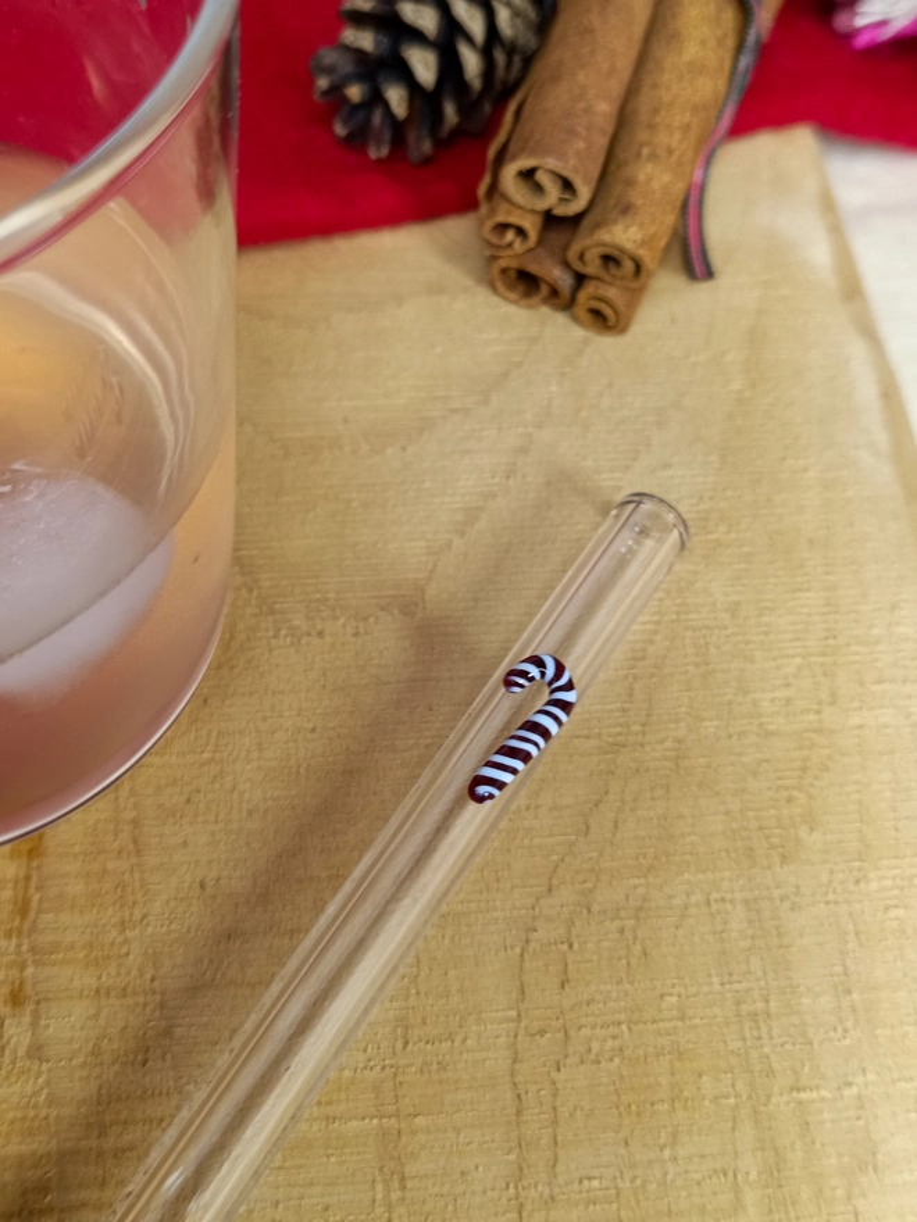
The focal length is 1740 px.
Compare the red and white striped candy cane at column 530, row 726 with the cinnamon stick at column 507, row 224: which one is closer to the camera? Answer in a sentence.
The red and white striped candy cane is the nearer one.
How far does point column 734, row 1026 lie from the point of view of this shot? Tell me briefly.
0.196m.
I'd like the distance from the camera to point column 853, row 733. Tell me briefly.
Close to 0.215m.
